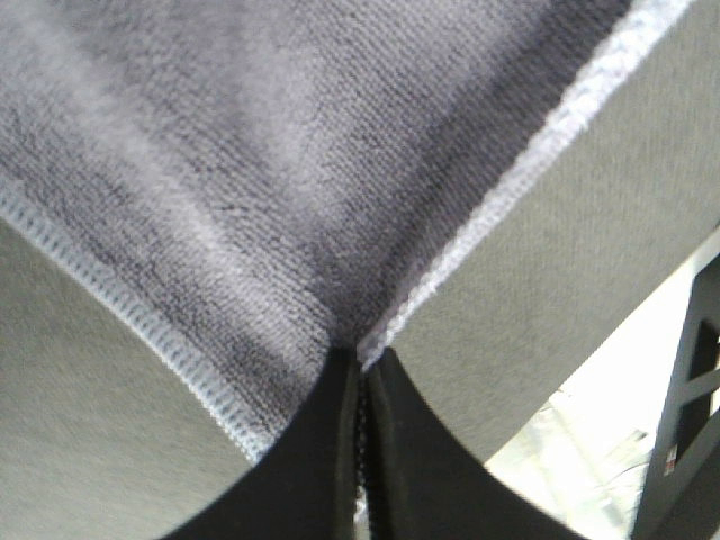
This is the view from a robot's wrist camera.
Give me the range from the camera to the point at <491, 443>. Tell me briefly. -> Roughly 244 millimetres.
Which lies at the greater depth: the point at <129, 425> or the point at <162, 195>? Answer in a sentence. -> It would be the point at <129, 425>.
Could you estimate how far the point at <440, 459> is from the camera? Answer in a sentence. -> The depth is 77 millimetres.
